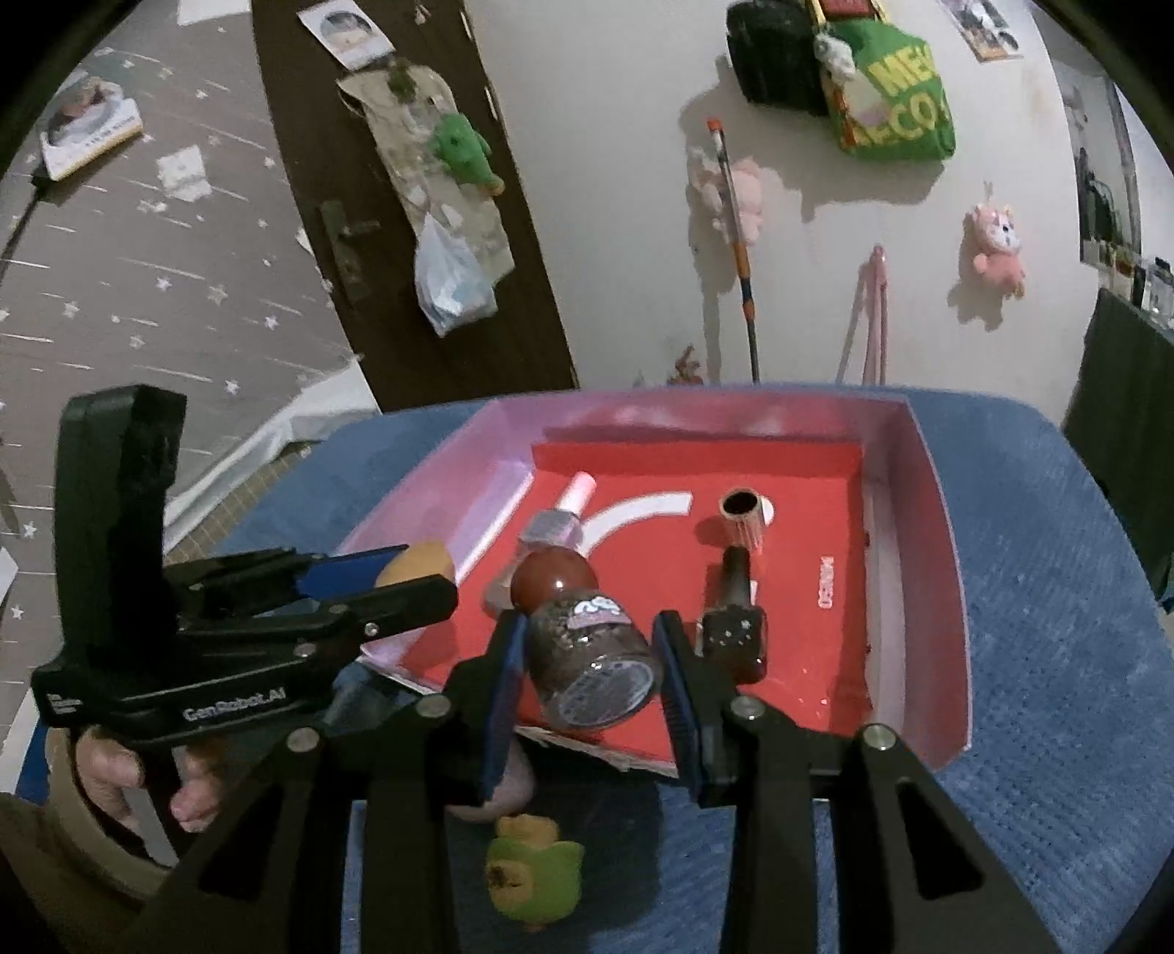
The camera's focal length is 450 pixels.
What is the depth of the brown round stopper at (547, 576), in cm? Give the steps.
Physical size ≈ 2.5 cm
Endpoints: (510, 591), (587, 560)
Apparent size = √((587 − 510)² + (591 − 560)²) = 83 px
Depth = focal length × physical size / apparent size = 450 × 2.5 / 83 = 13.6 cm
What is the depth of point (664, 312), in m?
1.33
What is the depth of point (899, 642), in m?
0.18
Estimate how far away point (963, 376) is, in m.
0.94
